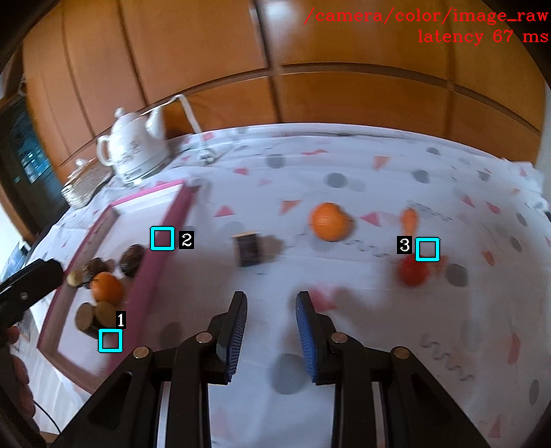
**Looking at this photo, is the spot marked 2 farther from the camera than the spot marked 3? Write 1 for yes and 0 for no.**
1

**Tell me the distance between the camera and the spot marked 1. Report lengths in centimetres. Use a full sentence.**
The distance between the camera and the spot marked 1 comes out to 15.4 centimeters.

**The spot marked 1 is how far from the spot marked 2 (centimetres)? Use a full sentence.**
The spot marked 2 and the spot marked 1 are 13.0 centimeters apart.

